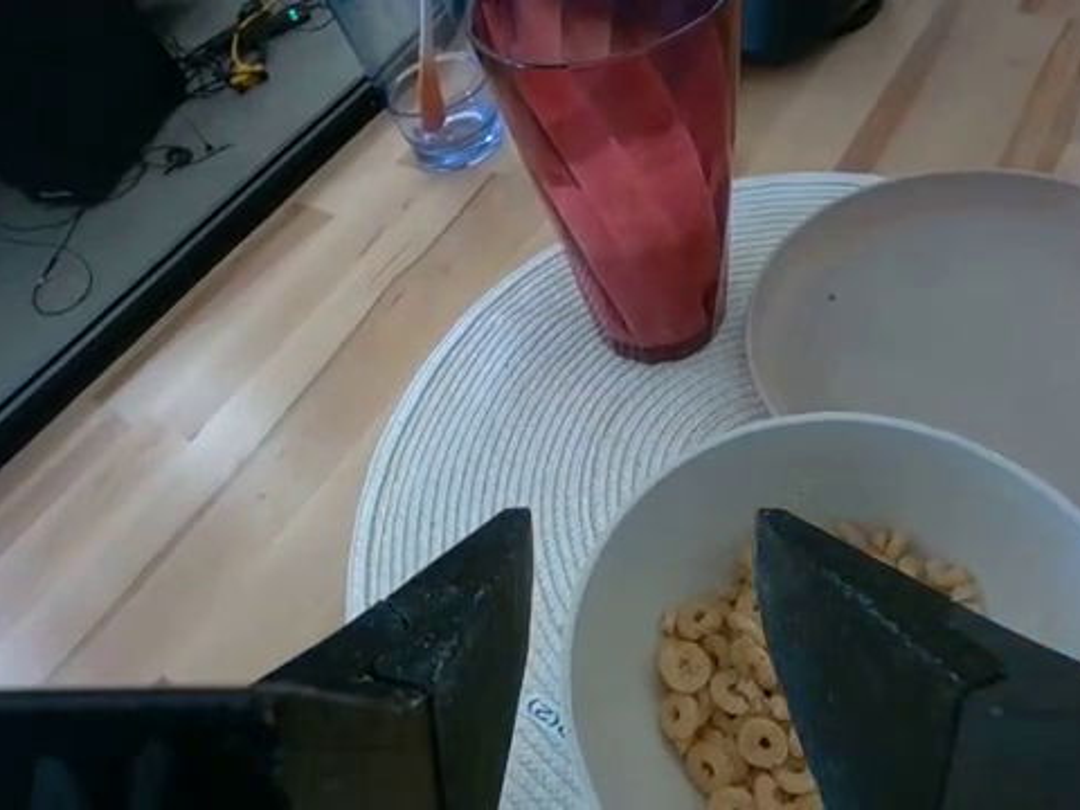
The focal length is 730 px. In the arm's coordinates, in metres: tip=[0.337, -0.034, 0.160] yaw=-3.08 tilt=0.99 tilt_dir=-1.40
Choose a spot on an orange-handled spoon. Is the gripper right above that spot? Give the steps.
Orange-handled spoon: pixel (428, 68)
Where the gripper would land: (688, 744)
Error right in the image: about -0.114 m
Error up in the image: about 0.356 m
Image right, in the arm's axes = (cos(yaw), sin(yaw)) = (cos(-3.08), sin(-3.08)) = (-0.998, -0.062)
Image up, in the arm's axes = (-sin(yaw), cos(yaw)) = (0.062, -0.998)
Move = error right * image right + error up * image up = -0.114 * (-0.998, -0.062) + 0.356 * (0.062, -0.998) = (0.136, -0.348) m
Target = tip + move = (0.337, -0.034) + (0.136, -0.348) = (0.473, -0.382) m
Length of the move = sqrt(0.136^2 + (-0.348)^2) = 0.374 m
Lined up (within 0.02 m)? 0.374 >= 0.02, so no
